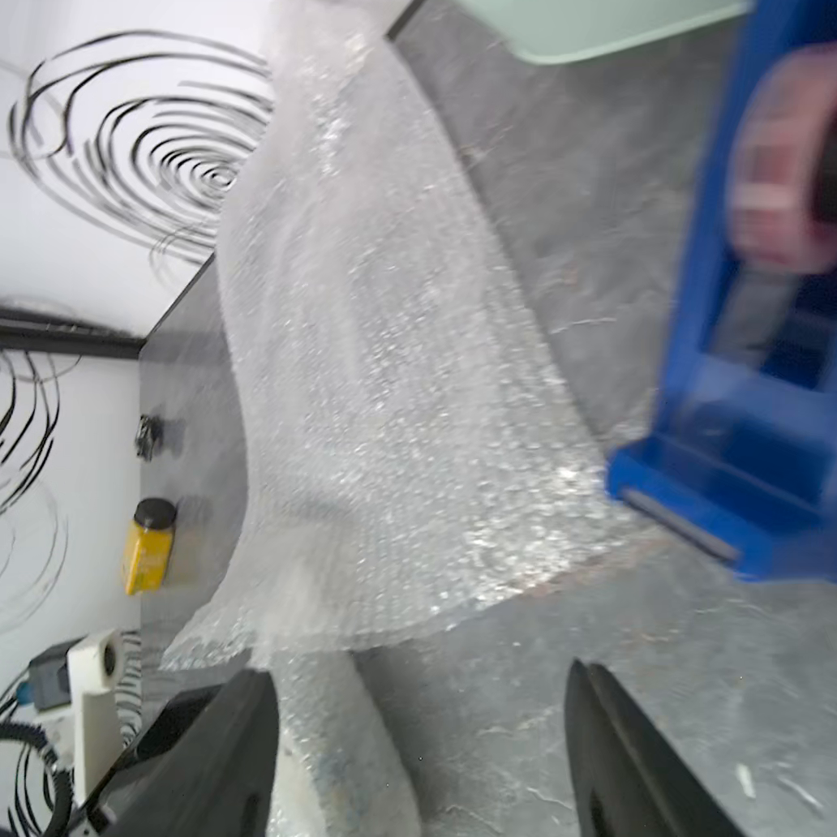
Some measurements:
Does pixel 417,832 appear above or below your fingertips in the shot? below
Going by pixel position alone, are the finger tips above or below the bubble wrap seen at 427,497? below
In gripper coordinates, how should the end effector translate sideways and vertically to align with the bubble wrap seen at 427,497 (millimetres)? right by 1 and down by 106
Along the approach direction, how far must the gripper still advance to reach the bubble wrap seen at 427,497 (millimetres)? 190
